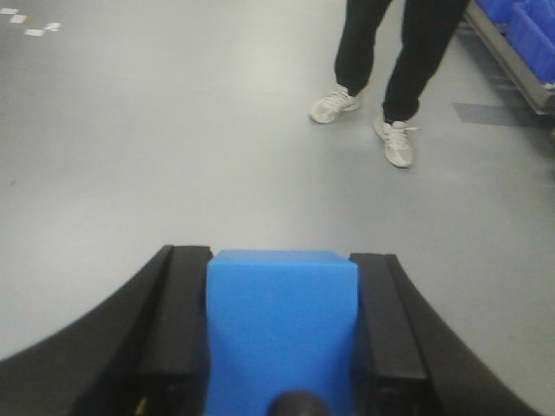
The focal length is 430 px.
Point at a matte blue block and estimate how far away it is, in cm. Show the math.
Location: (281, 333)
Edge pixels: (208, 332), (353, 333)
Apparent size = √((353 - 208)² + (333 - 332)²) = 145 px
Actual size ≈ 3.4 cm
Distance = focal length · actual size / apparent size = 430 · 3.4 / 145 = 10.1 cm
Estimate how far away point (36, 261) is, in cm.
115.3
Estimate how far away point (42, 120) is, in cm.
153.4
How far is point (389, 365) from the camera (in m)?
0.081
